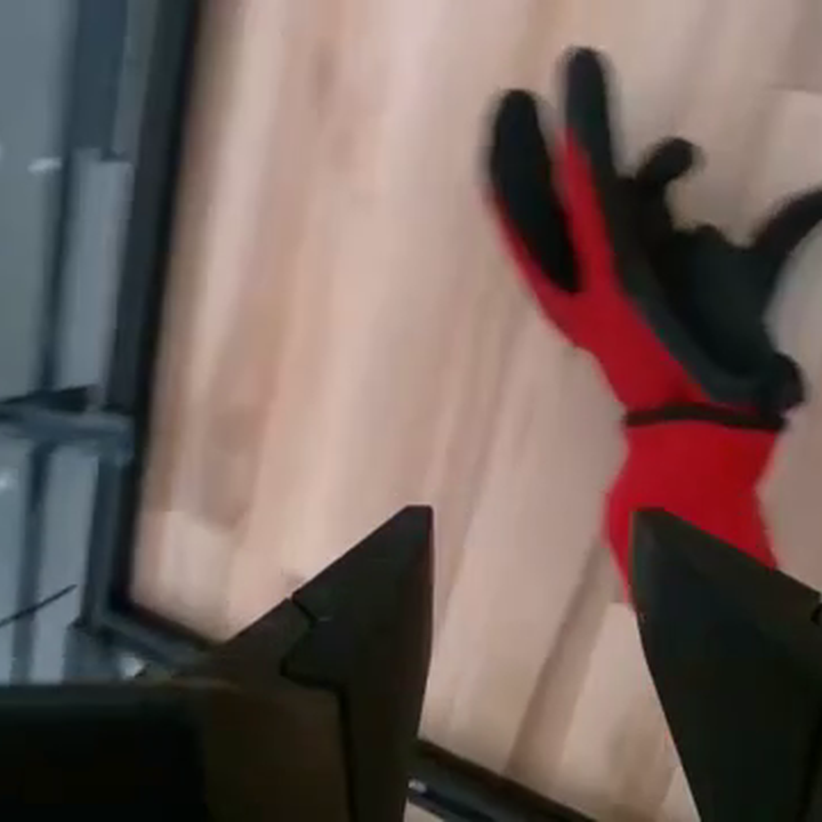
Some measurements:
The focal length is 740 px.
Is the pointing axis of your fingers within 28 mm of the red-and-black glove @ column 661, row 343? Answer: no
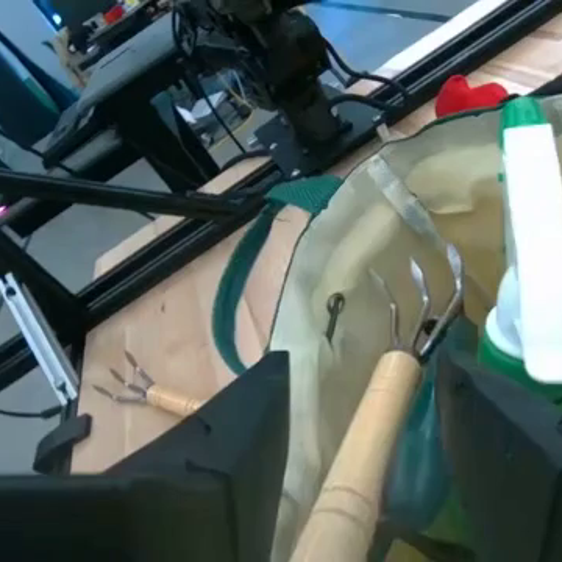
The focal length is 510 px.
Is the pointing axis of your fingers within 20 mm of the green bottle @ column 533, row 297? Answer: no
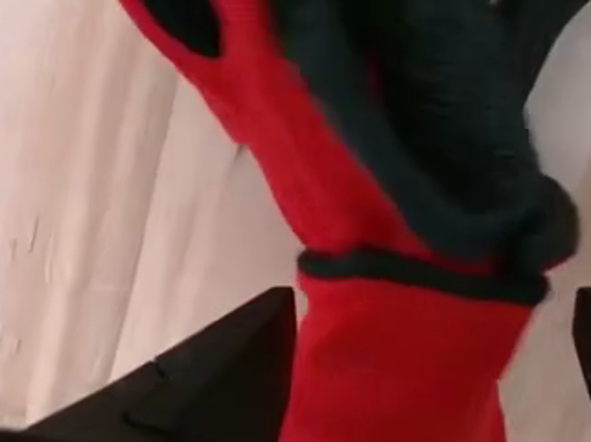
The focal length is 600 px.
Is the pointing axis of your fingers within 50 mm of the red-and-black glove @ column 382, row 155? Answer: yes
